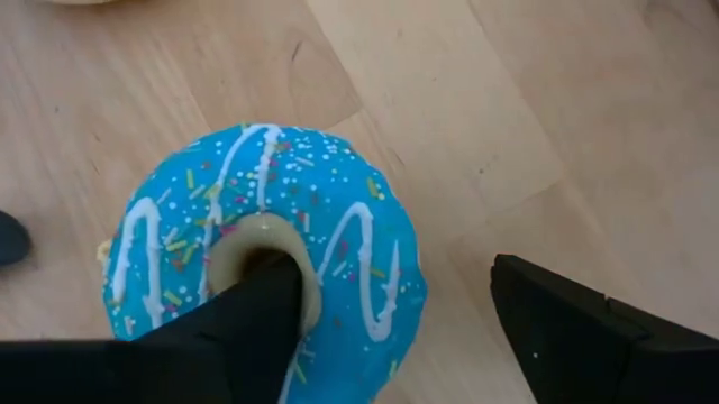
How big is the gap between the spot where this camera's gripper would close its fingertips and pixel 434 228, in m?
0.017

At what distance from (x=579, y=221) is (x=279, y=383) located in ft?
0.333

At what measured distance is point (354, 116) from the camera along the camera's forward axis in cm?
11.5

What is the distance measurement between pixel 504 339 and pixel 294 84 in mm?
104

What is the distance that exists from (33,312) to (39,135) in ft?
0.176

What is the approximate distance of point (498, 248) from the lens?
0.377 ft

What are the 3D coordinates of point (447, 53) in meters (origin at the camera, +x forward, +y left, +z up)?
(0.117, -0.028, 0.049)

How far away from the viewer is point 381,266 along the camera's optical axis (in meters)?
0.087

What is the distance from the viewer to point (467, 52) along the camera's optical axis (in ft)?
0.385

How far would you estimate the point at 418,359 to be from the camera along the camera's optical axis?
112 millimetres

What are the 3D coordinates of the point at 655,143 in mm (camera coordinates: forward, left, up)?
(119, -97, 20)

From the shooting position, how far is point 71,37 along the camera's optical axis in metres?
0.112

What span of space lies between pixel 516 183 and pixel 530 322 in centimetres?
4.8

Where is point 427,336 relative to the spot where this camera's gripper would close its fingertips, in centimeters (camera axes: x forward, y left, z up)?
(0.4, -1.0, -2.3)

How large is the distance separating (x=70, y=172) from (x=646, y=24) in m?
0.191

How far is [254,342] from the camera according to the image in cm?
7.0

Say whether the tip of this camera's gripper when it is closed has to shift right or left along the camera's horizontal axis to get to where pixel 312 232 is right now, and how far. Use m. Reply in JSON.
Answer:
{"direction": "left", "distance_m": 0.022}

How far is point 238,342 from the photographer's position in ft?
0.208

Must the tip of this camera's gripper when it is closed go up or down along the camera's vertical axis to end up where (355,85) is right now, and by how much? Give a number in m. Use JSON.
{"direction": "up", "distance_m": 0.056}

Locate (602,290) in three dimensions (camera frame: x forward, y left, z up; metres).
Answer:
(0.116, -0.077, -0.028)

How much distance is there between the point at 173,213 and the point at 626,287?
0.446 feet

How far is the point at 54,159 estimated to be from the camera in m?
0.110
